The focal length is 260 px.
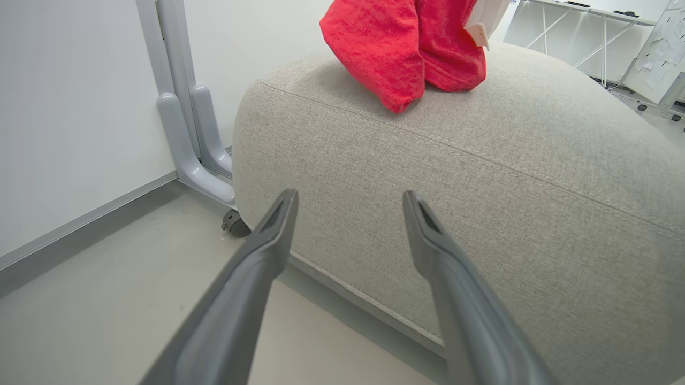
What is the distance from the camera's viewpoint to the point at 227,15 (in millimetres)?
511

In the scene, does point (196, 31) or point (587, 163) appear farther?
point (196, 31)

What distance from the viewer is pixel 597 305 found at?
0.195 m

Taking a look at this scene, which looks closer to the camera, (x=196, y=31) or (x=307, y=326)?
(x=307, y=326)

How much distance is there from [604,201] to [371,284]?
0.227 metres

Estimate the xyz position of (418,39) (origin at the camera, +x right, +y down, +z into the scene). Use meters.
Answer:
(0.066, -0.128, 0.230)

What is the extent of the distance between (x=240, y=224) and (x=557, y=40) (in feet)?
12.993

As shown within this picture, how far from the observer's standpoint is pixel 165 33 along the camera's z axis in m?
0.430

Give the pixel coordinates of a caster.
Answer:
(235,224)

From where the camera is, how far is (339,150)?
26.1 centimetres

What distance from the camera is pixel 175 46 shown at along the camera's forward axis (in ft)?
1.478

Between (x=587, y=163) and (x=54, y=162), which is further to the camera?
(x=54, y=162)

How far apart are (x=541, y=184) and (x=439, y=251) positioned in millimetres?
182

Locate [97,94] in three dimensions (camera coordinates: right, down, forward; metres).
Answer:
(-0.364, -0.134, 0.374)

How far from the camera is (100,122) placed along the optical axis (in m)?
0.390

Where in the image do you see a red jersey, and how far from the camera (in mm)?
(407, 54), 225 mm

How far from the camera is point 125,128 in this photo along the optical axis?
1.399 ft

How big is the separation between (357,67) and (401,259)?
0.621 feet

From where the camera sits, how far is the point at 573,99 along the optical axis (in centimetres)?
29.1
